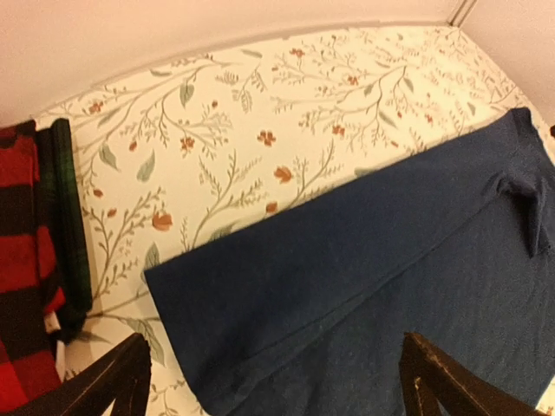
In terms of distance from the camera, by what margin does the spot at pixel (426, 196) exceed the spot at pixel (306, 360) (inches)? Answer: 3.1 inches.
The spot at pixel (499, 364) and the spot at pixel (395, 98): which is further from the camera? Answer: The spot at pixel (395, 98).
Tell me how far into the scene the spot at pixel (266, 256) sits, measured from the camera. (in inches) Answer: 8.3 inches.
